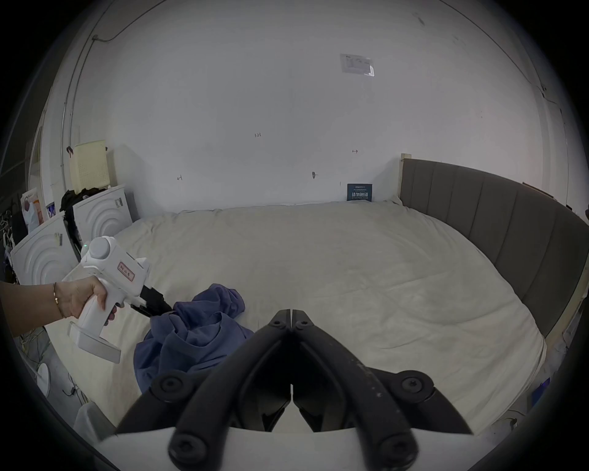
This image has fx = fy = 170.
**What is the Euclidean distance between the point at (410, 111) and the point at (337, 329) in centimetres?**
Best guess: 136.8 centimetres.

**What is the Euclidean distance between the point at (228, 121) and the point at (219, 185) in centimetres?**
Best guess: 44.2 centimetres.

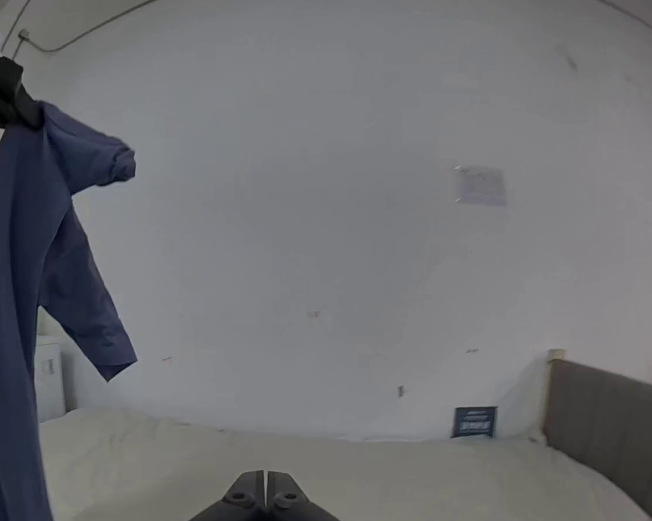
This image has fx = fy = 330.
**What is the Euclidean distance between the point at (453, 488) and the point at (421, 312) in centimetres?**
Best guess: 63.1 centimetres.

**What is the Euclidean distance between the point at (484, 428) and the point at (363, 478) in centimetres?**
Best guess: 60.8 centimetres.

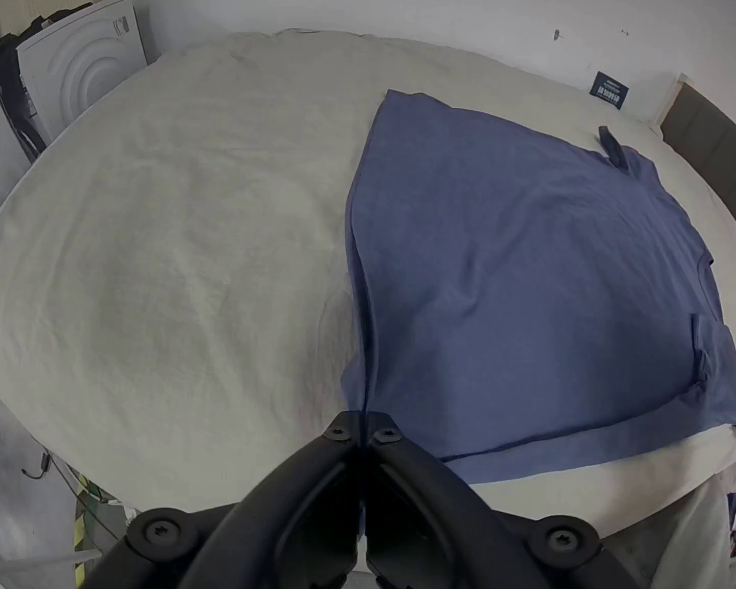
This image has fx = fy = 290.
**What is the Euclidean distance between the point at (624, 279) and the point at (235, 208) in centimetres?**
Best guess: 43.4 centimetres.

**What is the Euclidean distance between the point at (403, 330) and the point at (313, 484) in centimetres?**
Best guess: 14.8 centimetres.

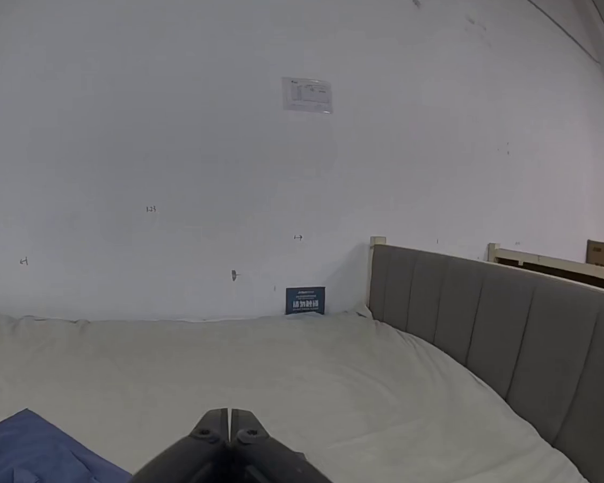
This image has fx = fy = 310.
**What is the Euclidean distance between the point at (42, 249) and the point at (240, 117) in centimetres?**
Best guess: 104.1 centimetres.

**What is the Euclidean distance between the point at (460, 169) and the point at (369, 133) in centimetres?**
Best guess: 57.7 centimetres.

